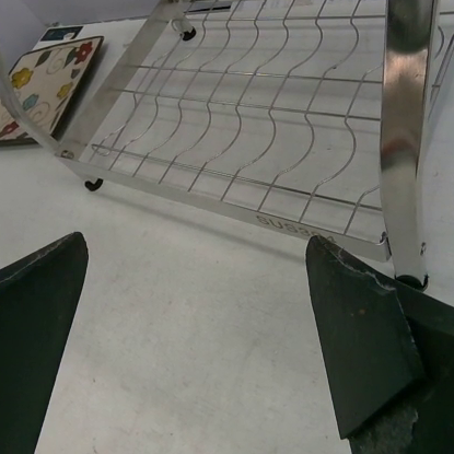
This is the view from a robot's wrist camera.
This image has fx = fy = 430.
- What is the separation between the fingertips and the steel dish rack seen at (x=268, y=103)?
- Looks like 36.4 centimeters.
